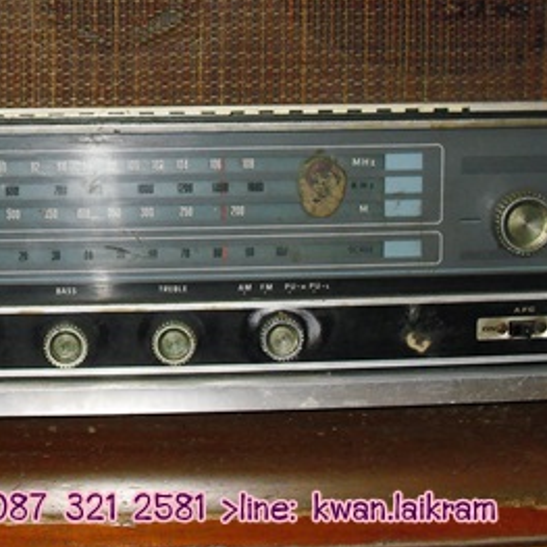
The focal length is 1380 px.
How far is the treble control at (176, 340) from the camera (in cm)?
73.8
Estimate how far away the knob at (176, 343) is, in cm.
73.8
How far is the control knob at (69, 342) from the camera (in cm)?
73.5
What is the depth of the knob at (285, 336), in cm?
74.0
